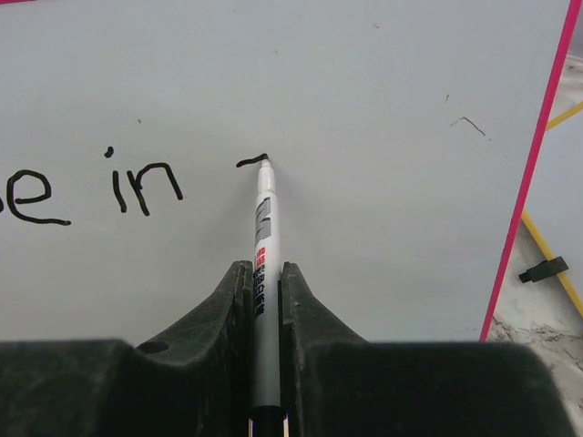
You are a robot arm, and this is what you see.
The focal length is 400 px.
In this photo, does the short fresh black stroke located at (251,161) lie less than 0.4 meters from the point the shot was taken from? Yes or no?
Yes
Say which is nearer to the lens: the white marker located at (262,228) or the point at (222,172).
white marker located at (262,228)
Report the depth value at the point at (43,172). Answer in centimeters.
19
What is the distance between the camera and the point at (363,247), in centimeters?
24
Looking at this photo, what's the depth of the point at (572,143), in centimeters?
36
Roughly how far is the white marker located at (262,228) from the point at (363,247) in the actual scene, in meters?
0.10
